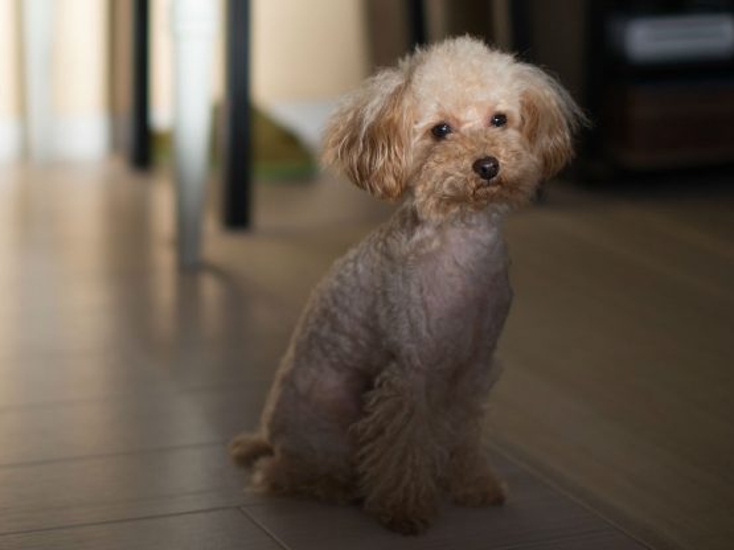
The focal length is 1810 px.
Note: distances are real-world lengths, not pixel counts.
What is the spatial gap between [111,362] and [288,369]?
1.73ft

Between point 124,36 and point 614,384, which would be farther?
point 124,36

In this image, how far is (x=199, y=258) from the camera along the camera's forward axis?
2.75 m

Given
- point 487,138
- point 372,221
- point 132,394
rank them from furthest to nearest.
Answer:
point 372,221
point 132,394
point 487,138

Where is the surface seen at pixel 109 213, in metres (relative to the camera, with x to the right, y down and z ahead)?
(-0.44, -0.10, 3.07)

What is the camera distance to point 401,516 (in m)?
1.75

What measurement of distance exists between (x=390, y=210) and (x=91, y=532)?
4.83 ft

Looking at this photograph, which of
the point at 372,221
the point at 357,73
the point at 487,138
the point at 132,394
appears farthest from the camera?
the point at 357,73

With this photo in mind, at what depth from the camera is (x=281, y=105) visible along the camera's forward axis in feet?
11.9

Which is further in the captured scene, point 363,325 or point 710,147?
point 710,147

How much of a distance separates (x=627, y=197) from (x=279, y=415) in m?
1.51

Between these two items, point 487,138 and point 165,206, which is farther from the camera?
point 165,206

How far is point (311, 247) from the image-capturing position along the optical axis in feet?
9.42

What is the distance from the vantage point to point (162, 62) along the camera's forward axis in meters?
3.53

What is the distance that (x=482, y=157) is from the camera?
1.63 meters

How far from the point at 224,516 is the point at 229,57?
120 centimetres

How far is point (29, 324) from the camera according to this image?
8.01 feet

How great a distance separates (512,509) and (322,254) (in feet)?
3.46

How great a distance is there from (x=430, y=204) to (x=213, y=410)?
549mm

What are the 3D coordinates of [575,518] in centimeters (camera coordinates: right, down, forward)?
(21, 24, 182)

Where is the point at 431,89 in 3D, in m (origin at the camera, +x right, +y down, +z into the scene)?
(0.06, -0.17, 1.64)

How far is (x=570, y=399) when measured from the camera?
2.17m

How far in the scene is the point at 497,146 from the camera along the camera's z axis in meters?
1.64
